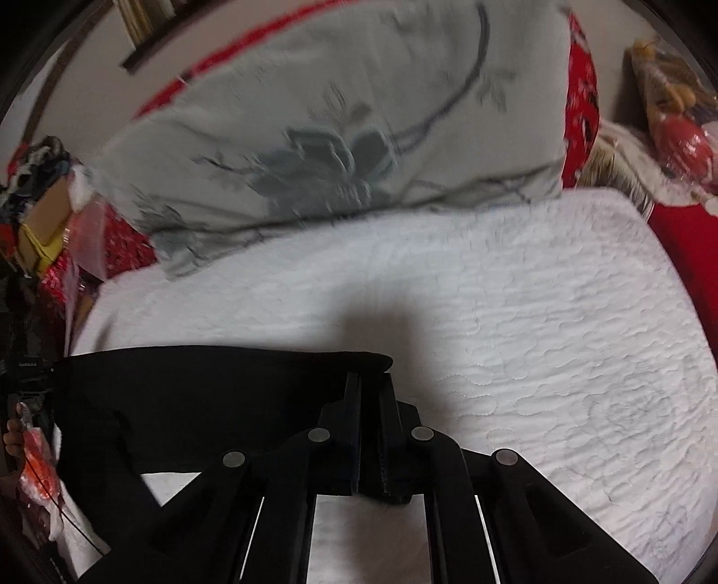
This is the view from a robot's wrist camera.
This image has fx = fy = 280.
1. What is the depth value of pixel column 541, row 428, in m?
I'd estimate 0.148 m.
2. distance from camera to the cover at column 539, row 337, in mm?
185 mm, roughly.
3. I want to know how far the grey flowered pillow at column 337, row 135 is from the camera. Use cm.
It's roughly 22.3 cm from the lens.
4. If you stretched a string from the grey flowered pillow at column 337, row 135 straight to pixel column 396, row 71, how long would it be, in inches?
Somewhere around 3.3 in.
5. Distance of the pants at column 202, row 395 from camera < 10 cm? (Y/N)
N
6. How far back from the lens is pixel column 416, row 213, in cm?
The depth is 31.0 cm.
